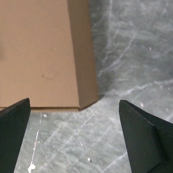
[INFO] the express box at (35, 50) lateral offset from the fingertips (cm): left 5.6
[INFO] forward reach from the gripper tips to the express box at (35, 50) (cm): 9.4
